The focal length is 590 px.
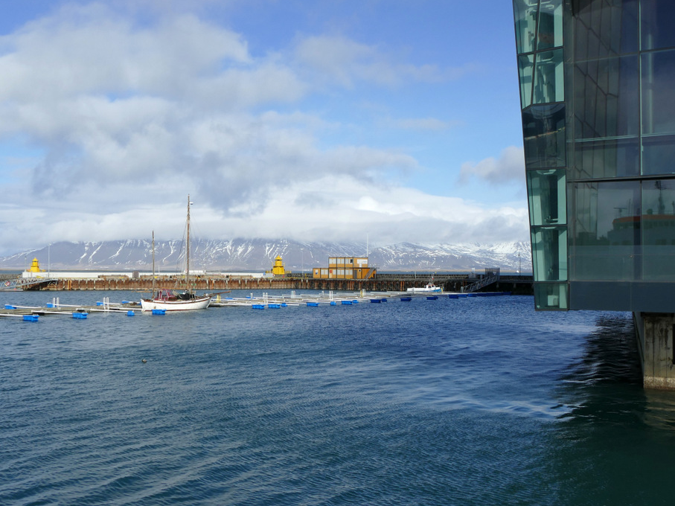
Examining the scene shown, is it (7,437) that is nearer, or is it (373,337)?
(7,437)

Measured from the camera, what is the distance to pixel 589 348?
38.6 m

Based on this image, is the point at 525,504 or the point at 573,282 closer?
the point at 525,504

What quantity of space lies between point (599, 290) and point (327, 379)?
44.5 ft

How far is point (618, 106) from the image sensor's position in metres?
20.0

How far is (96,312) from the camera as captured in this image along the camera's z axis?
226 ft

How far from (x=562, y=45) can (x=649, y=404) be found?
13.0 metres

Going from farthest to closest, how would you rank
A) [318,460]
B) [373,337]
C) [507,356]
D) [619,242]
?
1. [373,337]
2. [507,356]
3. [619,242]
4. [318,460]

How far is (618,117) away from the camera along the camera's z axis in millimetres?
20120

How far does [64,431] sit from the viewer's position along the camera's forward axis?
1987 cm

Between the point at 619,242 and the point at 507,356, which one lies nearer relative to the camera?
the point at 619,242

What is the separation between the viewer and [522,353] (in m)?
37.2

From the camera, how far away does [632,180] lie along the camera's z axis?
781 inches

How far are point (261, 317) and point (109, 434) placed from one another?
150 feet

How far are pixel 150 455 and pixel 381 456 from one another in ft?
21.9

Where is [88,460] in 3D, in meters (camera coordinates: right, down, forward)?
(-7.04, 5.87, 16.71)

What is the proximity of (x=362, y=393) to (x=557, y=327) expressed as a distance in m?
35.3

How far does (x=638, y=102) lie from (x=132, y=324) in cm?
5028

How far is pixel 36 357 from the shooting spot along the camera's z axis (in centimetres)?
3673

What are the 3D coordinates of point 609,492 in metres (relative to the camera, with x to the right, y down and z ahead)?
(6.44, 5.67, 14.09)

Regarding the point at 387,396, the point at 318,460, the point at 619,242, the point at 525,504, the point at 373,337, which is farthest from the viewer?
the point at 373,337

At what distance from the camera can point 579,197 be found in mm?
20484

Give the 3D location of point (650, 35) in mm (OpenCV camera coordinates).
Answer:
(10507, -7303, 19754)
